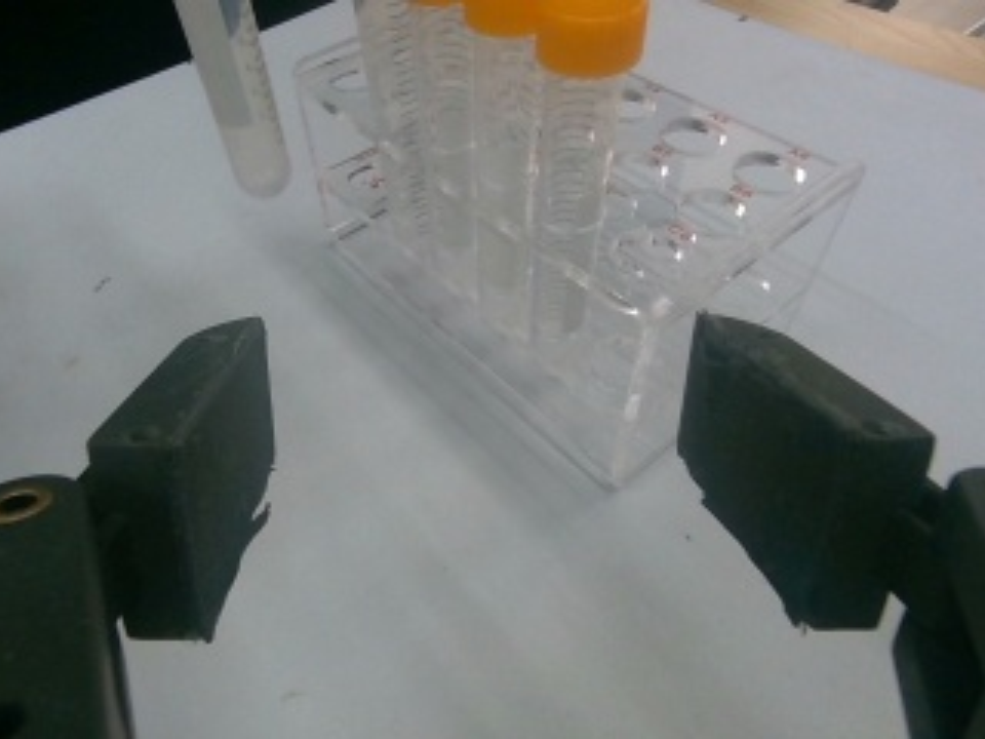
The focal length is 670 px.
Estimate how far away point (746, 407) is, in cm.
8.7
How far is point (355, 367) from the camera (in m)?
0.232
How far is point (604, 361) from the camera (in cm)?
18.6
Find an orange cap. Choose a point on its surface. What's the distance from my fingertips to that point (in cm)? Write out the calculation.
Where the fingertips would meet: pixel (483, 408), depth ≈ 11.2 cm
Orange cap: pixel (586, 47), depth ≈ 12.5 cm
Forward = object depth - fingertip depth = 12.5 - 11.2 = 1.3 cm
Right of the fingertips ≈ 2.0 cm
Down from the fingertips ≈ -6.7 cm
Distance = √(forward² + right² + down²) = √(1.3² + 2.0² + (-6.7)²) = 7.1 cm
